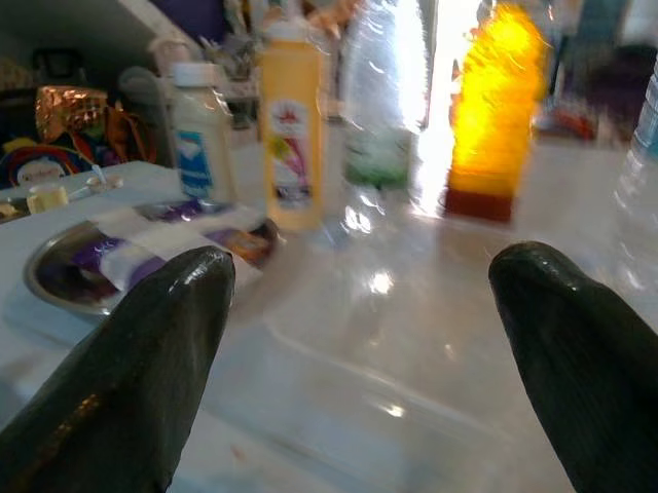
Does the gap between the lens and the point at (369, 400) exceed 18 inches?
no
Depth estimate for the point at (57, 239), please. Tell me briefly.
Estimated at 11.3 inches.
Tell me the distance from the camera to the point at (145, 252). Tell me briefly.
Approximately 10.2 inches.
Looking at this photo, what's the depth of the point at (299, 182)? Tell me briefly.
I'd say 13.5 inches.
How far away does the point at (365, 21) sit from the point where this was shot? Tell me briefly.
The depth is 11.4 inches.
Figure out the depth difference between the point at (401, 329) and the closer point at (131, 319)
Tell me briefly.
The point at (401, 329) is farther by 6.6 inches.
